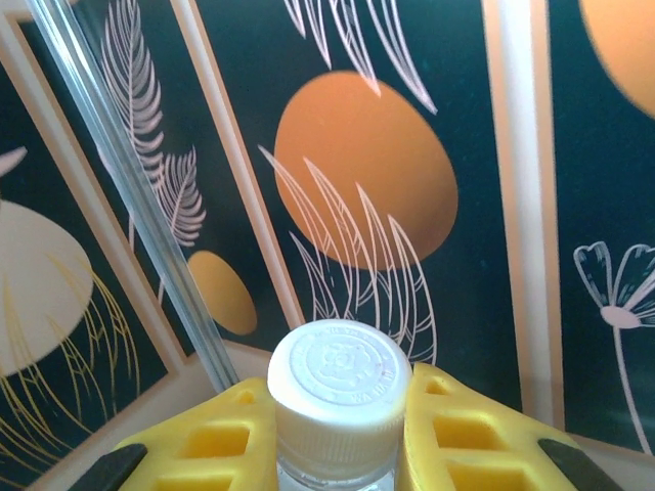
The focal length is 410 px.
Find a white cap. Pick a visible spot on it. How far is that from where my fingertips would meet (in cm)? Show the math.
Where the fingertips would meet: pixel (336, 398), depth ≈ 9.3 cm
White cap: pixel (340, 375), depth ≈ 8.3 cm
Forward = object depth - fingertip depth = 8.3 - 9.3 = -1.0 cm
Right of the fingertips ≈ 0.1 cm
Down from the fingertips ≈ -0.8 cm
Straight-line distance = √(forward² + right² + down²) = √((-1.0)² + 0.1² + (-0.8)²) = 1.3 cm
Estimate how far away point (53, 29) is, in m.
0.582
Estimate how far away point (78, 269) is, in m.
0.640
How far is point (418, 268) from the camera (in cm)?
45.6
